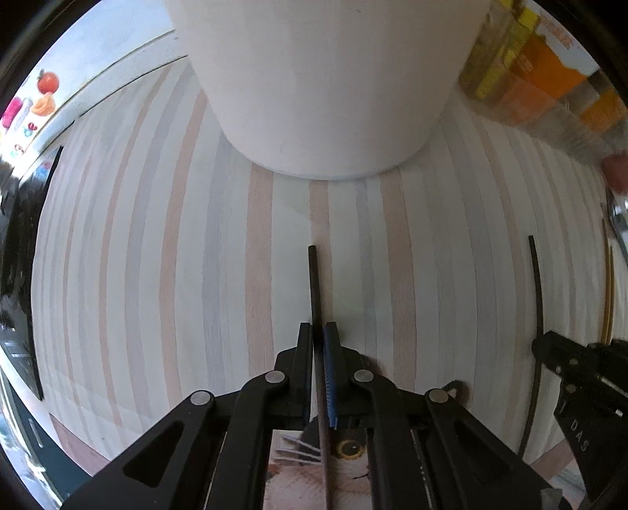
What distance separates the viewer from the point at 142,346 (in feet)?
0.412

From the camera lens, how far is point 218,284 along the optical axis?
0.130 metres

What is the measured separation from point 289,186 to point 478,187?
0.421 ft

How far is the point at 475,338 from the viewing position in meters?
0.120

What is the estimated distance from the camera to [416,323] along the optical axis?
0.406 feet

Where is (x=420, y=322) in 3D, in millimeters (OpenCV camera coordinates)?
(59, 32, 123)

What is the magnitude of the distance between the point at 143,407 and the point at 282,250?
0.155m

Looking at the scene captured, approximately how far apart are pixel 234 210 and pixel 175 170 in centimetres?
6.3

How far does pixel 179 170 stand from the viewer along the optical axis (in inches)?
5.60

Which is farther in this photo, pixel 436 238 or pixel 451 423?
pixel 436 238

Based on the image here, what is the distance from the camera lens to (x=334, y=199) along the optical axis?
0.135 m

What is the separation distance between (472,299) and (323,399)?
10.6cm

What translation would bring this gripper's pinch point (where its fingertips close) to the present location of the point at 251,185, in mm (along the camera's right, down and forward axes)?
(-39, -83, 7)

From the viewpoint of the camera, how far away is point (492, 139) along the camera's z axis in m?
0.139

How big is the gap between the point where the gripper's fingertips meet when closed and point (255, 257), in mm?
52

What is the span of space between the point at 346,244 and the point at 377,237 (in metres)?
0.018

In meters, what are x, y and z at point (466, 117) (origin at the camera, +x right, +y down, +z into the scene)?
(0.123, -0.122, 0.142)

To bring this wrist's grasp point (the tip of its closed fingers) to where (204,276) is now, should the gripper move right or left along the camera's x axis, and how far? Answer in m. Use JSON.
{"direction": "left", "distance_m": 0.065}

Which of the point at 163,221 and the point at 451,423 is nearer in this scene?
the point at 451,423

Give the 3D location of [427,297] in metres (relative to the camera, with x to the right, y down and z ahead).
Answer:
(0.063, 0.018, 0.125)

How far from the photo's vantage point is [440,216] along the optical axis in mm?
131

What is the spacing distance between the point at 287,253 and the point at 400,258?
2.46 inches

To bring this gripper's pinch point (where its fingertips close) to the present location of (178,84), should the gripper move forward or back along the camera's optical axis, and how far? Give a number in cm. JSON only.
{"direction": "forward", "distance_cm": 2.8}

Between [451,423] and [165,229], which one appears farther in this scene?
[165,229]

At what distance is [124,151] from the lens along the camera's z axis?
5.92 inches
